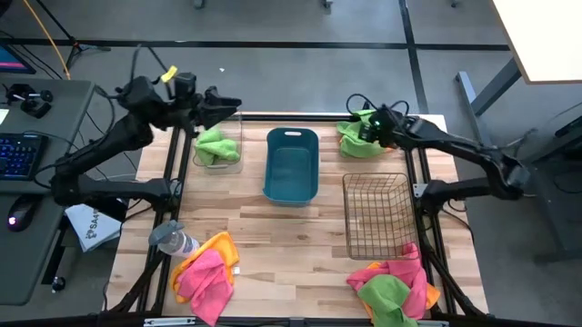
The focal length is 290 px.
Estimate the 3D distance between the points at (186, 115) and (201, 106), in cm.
4.6
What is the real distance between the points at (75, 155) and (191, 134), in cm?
29.7
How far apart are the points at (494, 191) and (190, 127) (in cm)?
72.0
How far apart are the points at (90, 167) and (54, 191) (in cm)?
12.2
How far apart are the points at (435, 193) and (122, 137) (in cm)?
86.7
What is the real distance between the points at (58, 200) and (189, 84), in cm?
43.7
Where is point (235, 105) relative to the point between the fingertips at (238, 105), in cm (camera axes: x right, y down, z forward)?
-1.0, -0.4, 2.1
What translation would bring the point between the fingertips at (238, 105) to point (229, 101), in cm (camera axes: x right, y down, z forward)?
-2.4, -1.4, 1.8
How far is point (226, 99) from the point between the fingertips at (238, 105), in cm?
3.9
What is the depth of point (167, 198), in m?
0.925
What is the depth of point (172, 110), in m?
0.630
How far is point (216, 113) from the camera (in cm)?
61.7
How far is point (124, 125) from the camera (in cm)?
64.5
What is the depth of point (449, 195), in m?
0.861
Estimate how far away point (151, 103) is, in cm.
58.8
